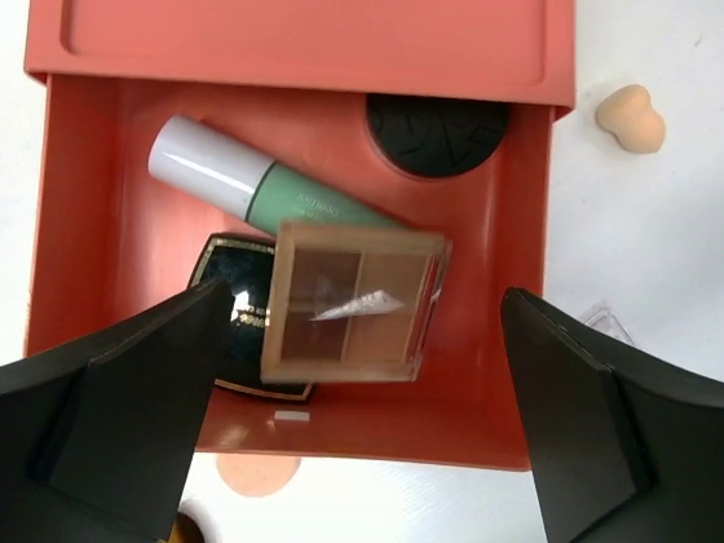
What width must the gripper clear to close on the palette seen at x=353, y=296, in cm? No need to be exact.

It measures about 7 cm.

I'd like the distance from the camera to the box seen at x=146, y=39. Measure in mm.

164 mm or so.

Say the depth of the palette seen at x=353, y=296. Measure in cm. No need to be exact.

I'd estimate 20 cm.

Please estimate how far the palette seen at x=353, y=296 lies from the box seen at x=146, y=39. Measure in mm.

approx 115 mm

